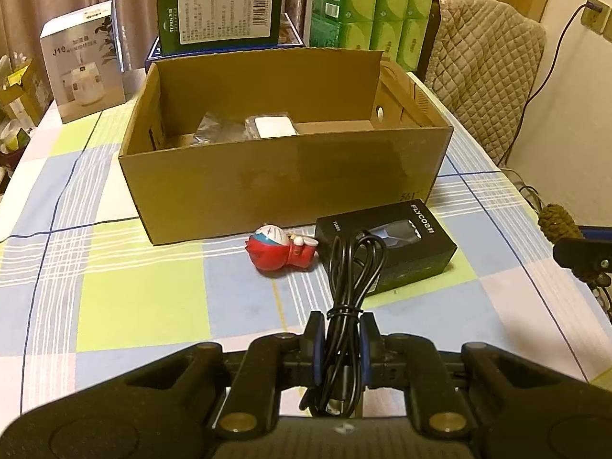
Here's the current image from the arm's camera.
the carton distance to camera: 12.2 inches
the red toy end-to-end length: 2.6 inches
the table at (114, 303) distance from lens: 12.0 inches
object width the red toy: 1.6 inches
